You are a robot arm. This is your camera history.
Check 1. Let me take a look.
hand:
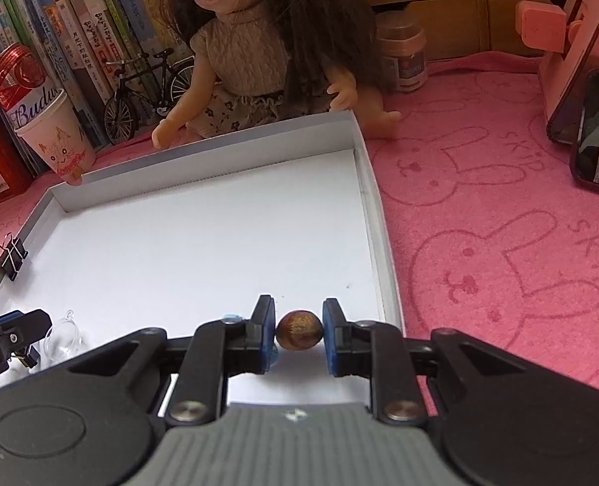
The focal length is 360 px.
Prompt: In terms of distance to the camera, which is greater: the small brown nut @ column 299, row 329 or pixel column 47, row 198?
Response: pixel column 47, row 198

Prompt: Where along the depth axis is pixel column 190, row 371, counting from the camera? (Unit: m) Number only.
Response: 0.072

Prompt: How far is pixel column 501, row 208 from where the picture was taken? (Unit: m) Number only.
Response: 0.203

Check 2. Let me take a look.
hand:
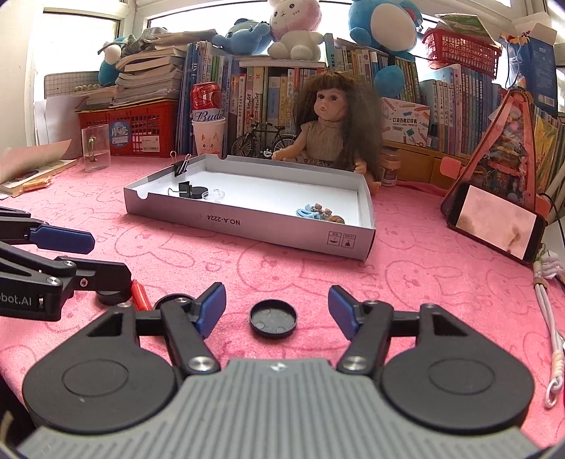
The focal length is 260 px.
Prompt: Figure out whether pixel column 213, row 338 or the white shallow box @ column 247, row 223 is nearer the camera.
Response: pixel column 213, row 338

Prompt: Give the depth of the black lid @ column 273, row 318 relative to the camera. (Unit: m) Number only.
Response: 0.176

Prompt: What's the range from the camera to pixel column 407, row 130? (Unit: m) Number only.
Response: 0.510

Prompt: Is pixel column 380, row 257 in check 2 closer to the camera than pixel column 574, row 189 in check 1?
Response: no

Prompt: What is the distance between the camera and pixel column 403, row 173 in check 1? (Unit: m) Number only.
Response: 0.247

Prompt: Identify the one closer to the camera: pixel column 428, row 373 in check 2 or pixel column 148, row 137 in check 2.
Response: pixel column 428, row 373 in check 2

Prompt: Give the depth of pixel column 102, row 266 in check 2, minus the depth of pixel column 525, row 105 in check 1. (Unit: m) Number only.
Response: -0.132

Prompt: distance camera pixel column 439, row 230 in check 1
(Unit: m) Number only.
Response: 0.205

